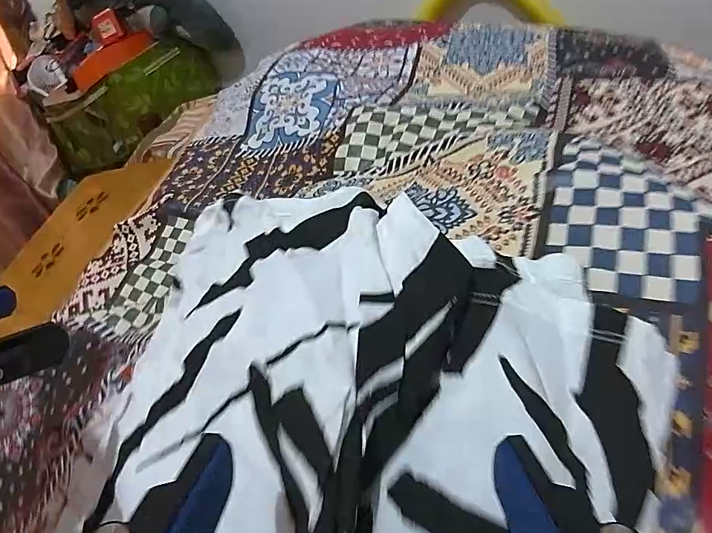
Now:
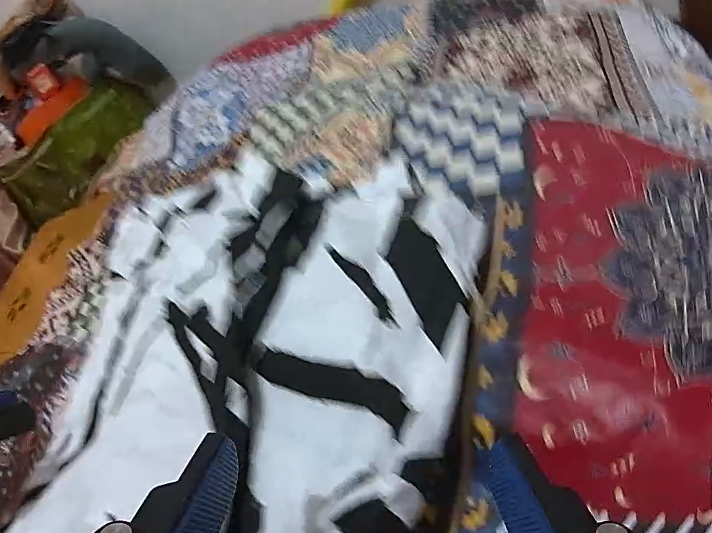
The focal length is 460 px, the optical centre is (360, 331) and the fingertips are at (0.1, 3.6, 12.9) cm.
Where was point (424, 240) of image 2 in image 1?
[622, 385]
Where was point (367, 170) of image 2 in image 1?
[515, 228]
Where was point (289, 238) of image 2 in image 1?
[445, 329]
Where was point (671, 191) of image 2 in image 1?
out of view
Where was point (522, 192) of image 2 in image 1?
[696, 311]
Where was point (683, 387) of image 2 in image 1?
out of view
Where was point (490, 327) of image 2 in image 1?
[672, 480]
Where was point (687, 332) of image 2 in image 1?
out of view
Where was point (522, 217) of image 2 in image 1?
[698, 346]
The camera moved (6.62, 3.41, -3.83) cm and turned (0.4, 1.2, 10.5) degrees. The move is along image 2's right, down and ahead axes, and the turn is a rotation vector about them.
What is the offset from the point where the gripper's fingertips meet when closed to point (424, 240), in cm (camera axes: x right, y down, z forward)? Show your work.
In image 1: (622, 385)
Lens distortion: too large to triangulate
Depth by eye ~ 18.8 cm
Right of the camera = (x - centre x) * depth / focal length = (424 - 360) * 18.8 / 460 = 2.6 cm
Down from the camera = (y - centre y) * depth / focal length = (240 - 331) * 18.8 / 460 = -3.7 cm
From the fingertips = (right, down, depth) - fingertips = (2.6, -3.7, 18.8) - (0.1, 3.6, 12.9) = (2.5, -7.3, 5.9) cm
If I closed now, would that point be between the fingertips? no
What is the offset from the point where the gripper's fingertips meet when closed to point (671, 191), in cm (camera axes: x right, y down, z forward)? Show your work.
In image 1: out of view, so can't triangulate
Depth by eye ~ 16.4 cm
Right of the camera ~ 13.9 cm
Down from the camera ~ -6.3 cm
From the fingertips = (right, down, depth) - fingertips = (13.9, -6.3, 16.4) - (0.1, 3.6, 12.9) = (13.8, -9.9, 3.5) cm
If I closed now, would that point be between the fingertips? no
